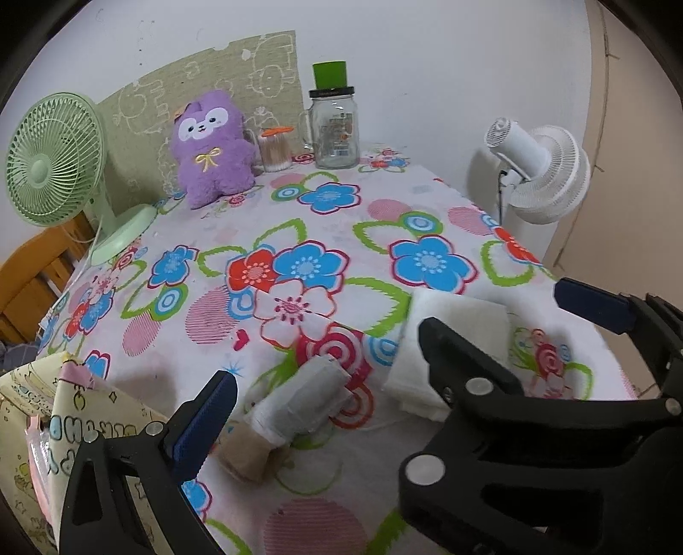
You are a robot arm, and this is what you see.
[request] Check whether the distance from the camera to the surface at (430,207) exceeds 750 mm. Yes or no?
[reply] no
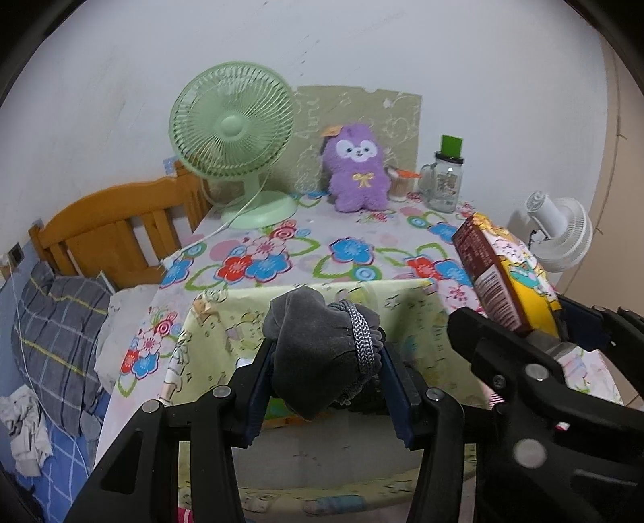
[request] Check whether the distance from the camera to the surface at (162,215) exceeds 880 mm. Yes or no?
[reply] no
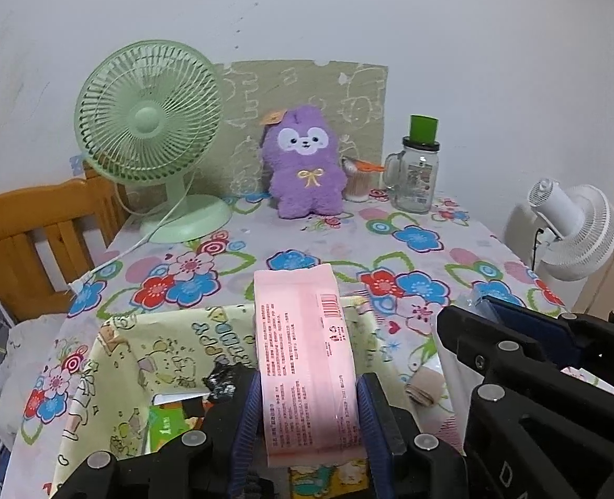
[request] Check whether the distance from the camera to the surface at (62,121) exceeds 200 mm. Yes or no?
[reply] yes
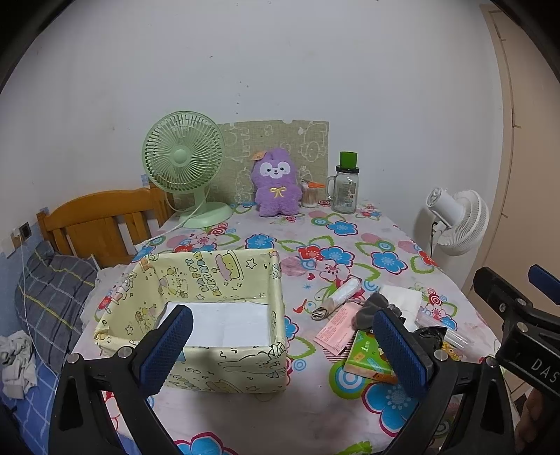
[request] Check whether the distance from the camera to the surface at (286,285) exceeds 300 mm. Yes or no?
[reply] yes
